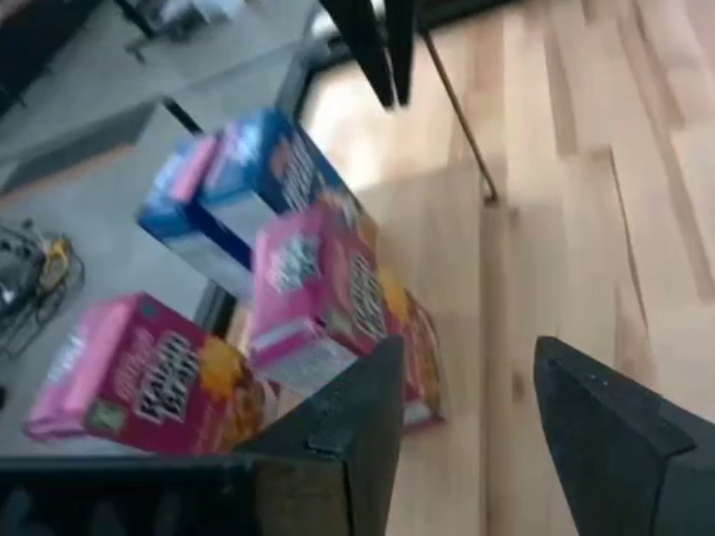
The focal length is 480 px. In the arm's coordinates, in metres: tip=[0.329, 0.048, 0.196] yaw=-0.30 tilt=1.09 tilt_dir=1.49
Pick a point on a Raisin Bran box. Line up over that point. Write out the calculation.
Raisin Bran box: pixel (152, 387)
Where the gripper would land: (597, 533)
Offset right in the picture ≈ -0.189 m
Offset up in the picture ≈ 0.055 m
Picture right, in the arm's axes = (cos(yaw), sin(yaw)) = (cos(-0.30), sin(-0.30)) = (0.955, -0.296)
Picture up, in the arm's axes = (-sin(yaw), cos(yaw)) = (0.296, 0.955)
Move = offset right × picture right + offset up × picture up = -0.189 × (0.955, -0.296) + 0.055 × (0.296, 0.955) = (-0.164, 0.108) m
Target = tip + move = (0.329, 0.048) + (-0.164, 0.108) = (0.165, 0.156) m
Length of the move = √((-0.164)² + 0.108²) = 0.196 m
Lined up before moving (within 0.02 m)? 0.196 ≥ 0.02, so no
